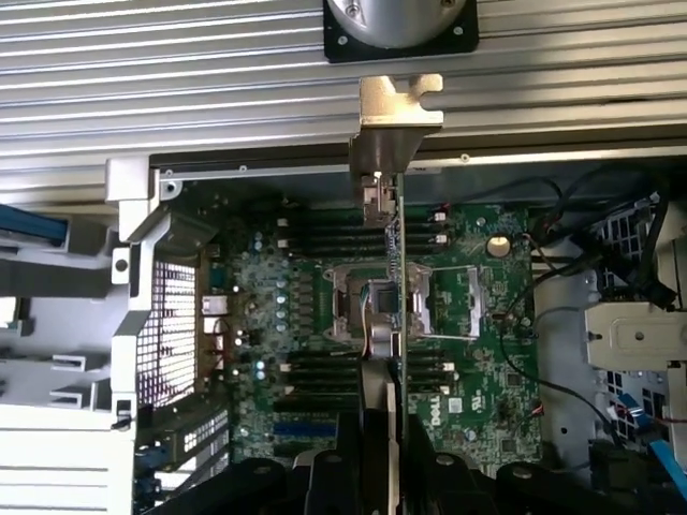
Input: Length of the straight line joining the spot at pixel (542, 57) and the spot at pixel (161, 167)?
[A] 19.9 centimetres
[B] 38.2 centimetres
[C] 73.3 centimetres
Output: B
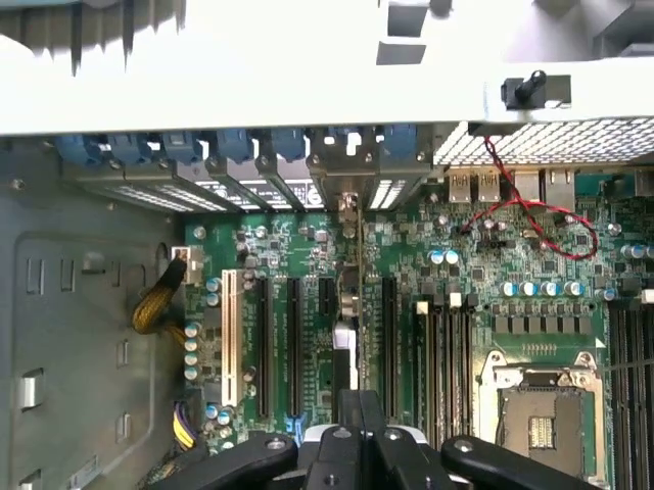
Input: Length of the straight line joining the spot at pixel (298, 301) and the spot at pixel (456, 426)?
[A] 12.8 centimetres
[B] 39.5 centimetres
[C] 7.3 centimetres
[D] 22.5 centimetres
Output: A
